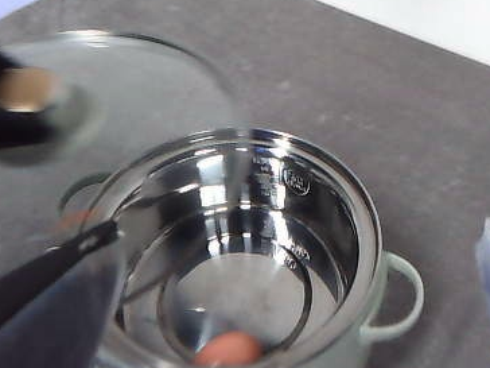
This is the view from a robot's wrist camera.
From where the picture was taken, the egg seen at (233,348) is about 18.1 in away.
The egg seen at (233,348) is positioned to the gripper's left.
